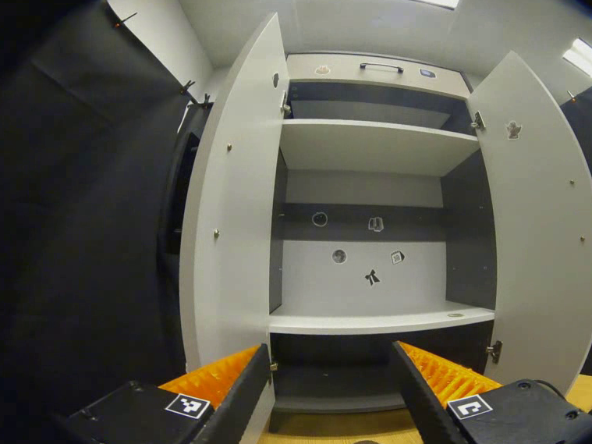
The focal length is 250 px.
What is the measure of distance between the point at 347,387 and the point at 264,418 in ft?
0.749

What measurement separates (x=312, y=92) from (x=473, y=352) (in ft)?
2.754

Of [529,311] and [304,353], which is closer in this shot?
[529,311]

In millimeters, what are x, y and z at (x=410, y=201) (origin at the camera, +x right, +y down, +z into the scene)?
(330, -72, 668)

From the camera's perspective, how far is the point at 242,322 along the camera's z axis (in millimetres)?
268

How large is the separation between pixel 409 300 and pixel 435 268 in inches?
5.21

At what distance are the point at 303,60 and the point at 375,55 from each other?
0.679 feet

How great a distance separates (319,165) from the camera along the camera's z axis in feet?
2.309

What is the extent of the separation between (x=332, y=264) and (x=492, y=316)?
17.32 inches

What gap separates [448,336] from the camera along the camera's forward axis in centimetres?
52.4

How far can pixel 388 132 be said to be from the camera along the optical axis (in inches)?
19.32

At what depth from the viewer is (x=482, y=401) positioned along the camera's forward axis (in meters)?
0.047

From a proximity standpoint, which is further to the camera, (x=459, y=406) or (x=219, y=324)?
(x=219, y=324)

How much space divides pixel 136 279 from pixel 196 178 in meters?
0.654

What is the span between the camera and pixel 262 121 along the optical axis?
34.8 centimetres

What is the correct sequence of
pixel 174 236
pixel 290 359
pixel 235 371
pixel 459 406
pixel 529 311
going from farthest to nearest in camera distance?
pixel 174 236, pixel 290 359, pixel 529 311, pixel 235 371, pixel 459 406

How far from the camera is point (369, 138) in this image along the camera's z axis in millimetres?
528

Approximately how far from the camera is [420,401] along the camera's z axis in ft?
0.236

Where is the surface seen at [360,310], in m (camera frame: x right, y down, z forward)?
(0.175, 0.280, 0.638)

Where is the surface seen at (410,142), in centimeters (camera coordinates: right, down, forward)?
(26.0, -21.8, 51.4)

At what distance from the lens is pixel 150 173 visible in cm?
77.3

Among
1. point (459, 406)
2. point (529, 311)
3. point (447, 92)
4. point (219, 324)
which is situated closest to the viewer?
point (459, 406)

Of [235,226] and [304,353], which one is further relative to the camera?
[304,353]
